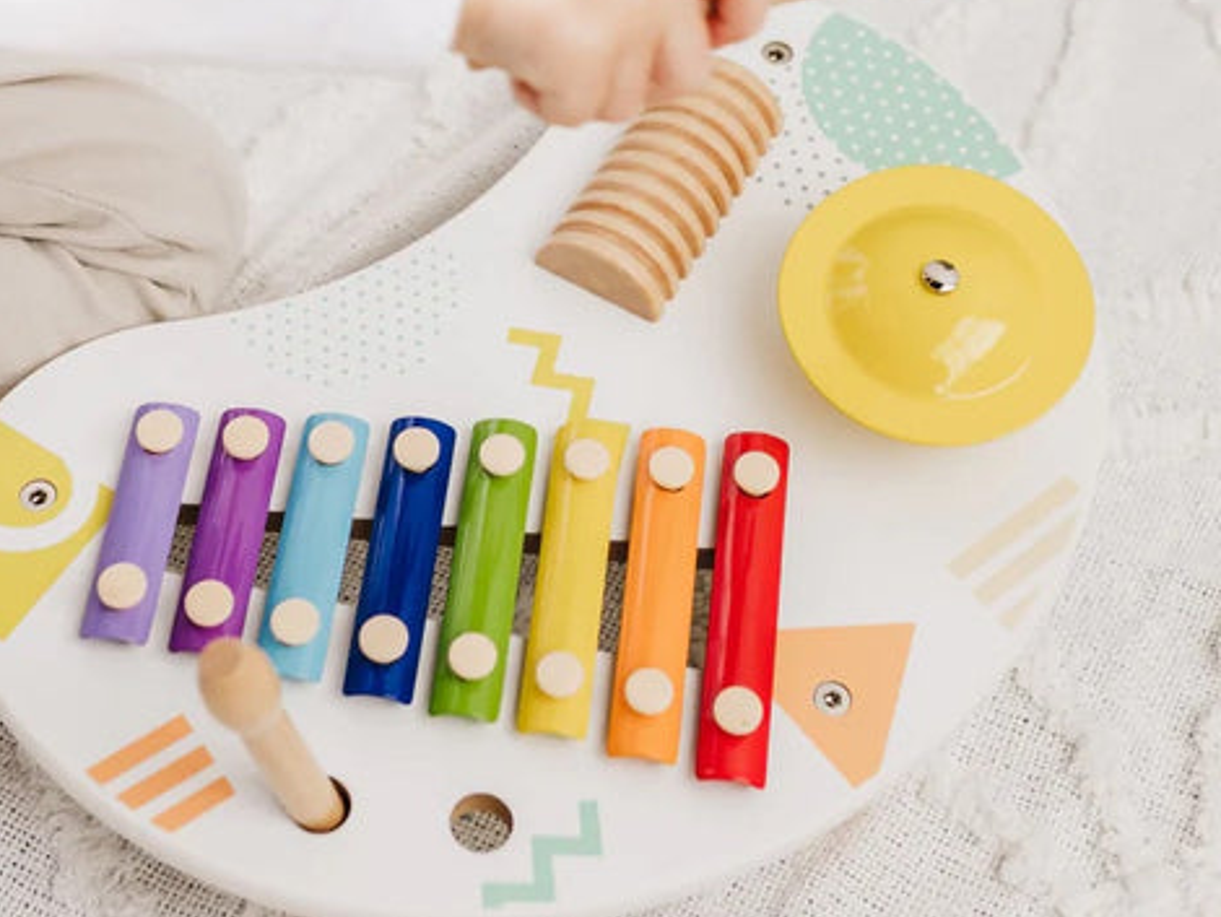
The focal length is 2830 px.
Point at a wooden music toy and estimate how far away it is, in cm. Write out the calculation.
Pixel: (552, 523)
Opposite edges: (11, 720), (1061, 326)
Apparent size = √((1061 − 11)² + (720 − 326)²) = 1121 px
Actual size ≈ 34.5 cm
Distance = focal length × actual size / apparent size = 2830 × 34.5 / 1121 = 87.1 cm
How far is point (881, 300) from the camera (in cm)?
87.7
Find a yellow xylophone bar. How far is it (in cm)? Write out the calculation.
Pixel: (570, 580)
Opposite edges: (549, 733), (593, 422)
Apparent size = √((593 − 549)² + (733 − 422)²) = 314 px
Actual size ≈ 9.6 cm
Distance = focal length × actual size / apparent size = 2830 × 9.6 / 314 = 86.5 cm
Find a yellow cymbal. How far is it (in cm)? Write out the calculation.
Pixel: (936, 305)
Opposite edges: (783, 263), (1089, 346)
Apparent size = √((1089 − 783)² + (346 − 263)²) = 317 px
Actual size ≈ 9.9 cm
Distance = focal length × actual size / apparent size = 2830 × 9.9 / 317 = 88.4 cm
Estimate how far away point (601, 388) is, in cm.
90.1
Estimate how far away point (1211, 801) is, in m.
0.904
